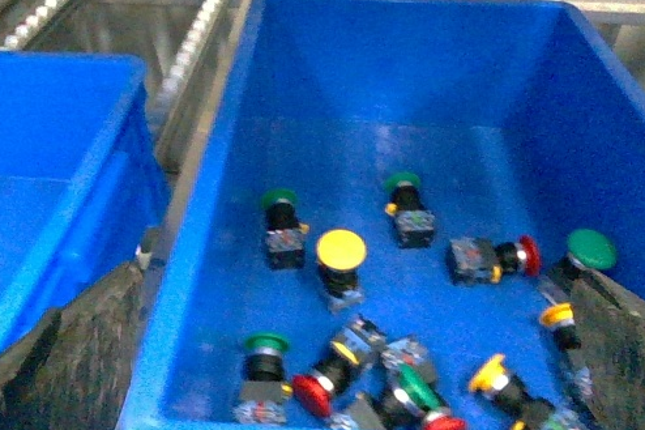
Prompt: Relative to my fingertips, how far to the side is the red button at <310, 394>?
Response: left by 3 millimetres

Prompt: How far forward along the gripper's axis does the red button at <310, 394> sit relative to the gripper's fingertips?
A: 157 millimetres B: 62 millimetres C: 39 millimetres D: 99 millimetres
Response: A

Prompt: Could you estimate how far the yellow button at <342, 250> is from the fingertips of the gripper?
A: 504 millimetres B: 334 millimetres
Response: B

